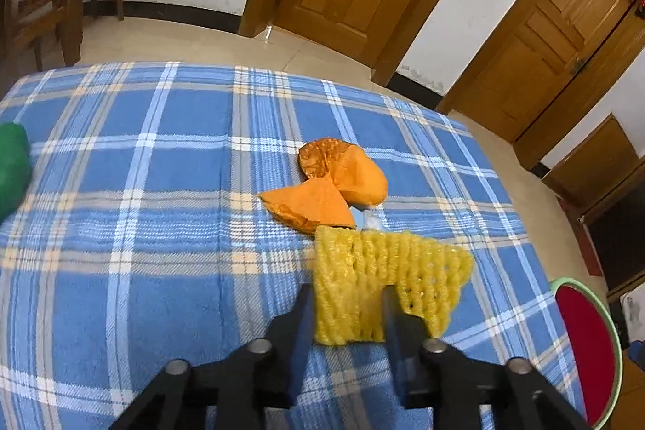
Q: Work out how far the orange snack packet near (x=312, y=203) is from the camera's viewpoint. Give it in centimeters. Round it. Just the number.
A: 15
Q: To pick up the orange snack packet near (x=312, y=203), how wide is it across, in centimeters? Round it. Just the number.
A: 3
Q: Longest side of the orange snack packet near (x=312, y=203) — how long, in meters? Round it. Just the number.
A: 0.04
